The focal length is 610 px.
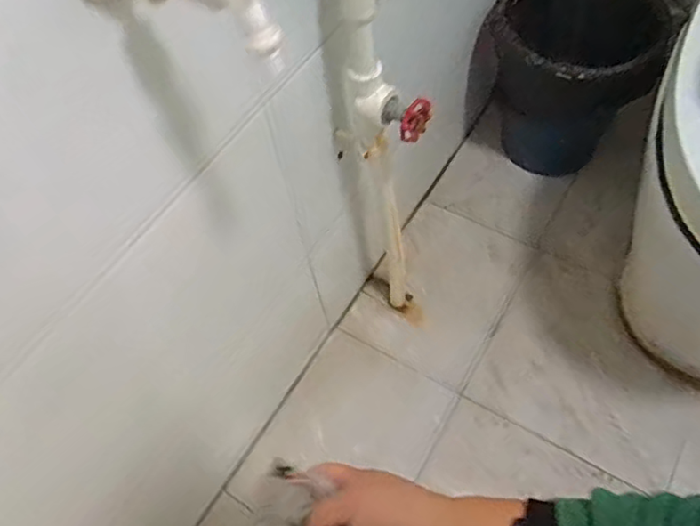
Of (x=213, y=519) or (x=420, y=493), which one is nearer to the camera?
(x=420, y=493)

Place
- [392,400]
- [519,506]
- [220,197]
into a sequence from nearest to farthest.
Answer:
[519,506], [220,197], [392,400]

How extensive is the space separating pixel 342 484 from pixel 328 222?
1.392ft

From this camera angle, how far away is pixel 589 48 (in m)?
1.01

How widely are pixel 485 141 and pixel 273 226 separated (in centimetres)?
57.1

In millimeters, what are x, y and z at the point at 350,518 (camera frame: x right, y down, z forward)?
(0, 167, 412)

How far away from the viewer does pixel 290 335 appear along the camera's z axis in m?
0.88

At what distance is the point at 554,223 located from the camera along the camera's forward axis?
106.4 cm

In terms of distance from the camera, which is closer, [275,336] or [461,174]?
[275,336]

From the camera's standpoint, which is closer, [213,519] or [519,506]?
[519,506]

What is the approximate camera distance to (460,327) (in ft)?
3.23

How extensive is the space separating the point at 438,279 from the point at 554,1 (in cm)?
49.4

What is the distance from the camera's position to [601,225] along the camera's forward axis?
1.01 m

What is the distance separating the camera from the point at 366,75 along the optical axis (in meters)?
0.61

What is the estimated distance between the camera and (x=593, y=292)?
0.97 meters

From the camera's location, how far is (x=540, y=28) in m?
1.02

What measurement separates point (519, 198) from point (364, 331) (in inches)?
14.64

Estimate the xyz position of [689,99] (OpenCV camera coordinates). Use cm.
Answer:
(34.5, -16.6, 61.4)

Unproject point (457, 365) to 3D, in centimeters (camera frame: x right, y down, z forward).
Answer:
(16.6, 15.7, 95.6)

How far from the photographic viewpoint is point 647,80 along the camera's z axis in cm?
99.1

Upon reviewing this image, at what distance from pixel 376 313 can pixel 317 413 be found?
18.8 centimetres

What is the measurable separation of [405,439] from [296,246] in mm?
342

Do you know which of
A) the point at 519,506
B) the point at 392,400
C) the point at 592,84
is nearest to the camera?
the point at 519,506
